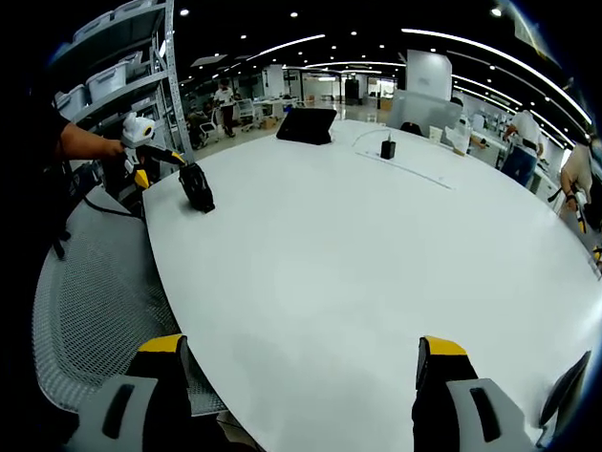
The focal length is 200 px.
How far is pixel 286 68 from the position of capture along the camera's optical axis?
450.5 centimetres

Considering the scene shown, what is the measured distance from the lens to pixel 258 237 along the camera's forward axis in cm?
29.3

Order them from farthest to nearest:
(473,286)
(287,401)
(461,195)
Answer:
(461,195) > (473,286) > (287,401)

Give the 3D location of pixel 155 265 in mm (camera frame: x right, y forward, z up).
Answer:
(-259, 286, -65)

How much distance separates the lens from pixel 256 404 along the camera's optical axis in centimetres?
12.2

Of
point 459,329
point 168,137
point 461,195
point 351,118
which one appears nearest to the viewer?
point 459,329

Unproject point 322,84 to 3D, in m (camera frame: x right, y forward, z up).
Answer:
(0.594, 4.731, 4.053)

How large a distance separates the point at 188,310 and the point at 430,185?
1.693ft

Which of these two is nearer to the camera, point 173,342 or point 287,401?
point 173,342

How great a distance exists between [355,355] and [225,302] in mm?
153

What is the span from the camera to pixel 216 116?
3.81 m

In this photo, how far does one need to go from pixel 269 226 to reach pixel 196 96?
5.65 meters

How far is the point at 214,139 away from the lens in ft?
12.05

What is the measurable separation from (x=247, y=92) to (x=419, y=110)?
212.48 inches

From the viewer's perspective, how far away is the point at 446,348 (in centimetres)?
7.1

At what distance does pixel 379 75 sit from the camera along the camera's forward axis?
4166 mm

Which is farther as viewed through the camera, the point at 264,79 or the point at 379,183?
the point at 264,79

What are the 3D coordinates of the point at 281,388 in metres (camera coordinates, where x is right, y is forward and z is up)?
(-0.018, 0.136, -0.142)

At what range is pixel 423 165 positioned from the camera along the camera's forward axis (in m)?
0.49

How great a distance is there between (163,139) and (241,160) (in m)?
0.94

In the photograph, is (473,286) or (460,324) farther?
(473,286)

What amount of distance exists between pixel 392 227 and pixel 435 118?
40.85 inches

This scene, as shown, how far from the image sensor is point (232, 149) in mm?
660
